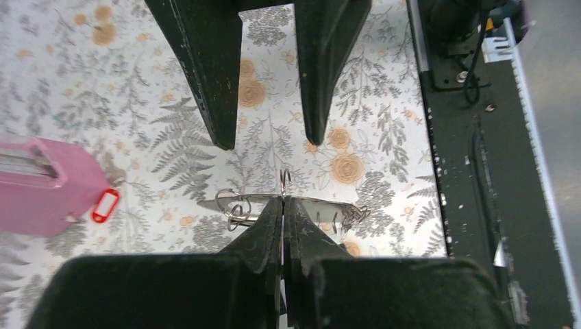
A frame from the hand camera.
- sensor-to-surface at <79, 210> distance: 15.4 inches
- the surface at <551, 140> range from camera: 14.4 inches
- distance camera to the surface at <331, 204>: 14.5 inches
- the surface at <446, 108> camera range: 15.2 inches
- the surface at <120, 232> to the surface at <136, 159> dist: 4.0 inches
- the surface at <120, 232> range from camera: 15.4 inches
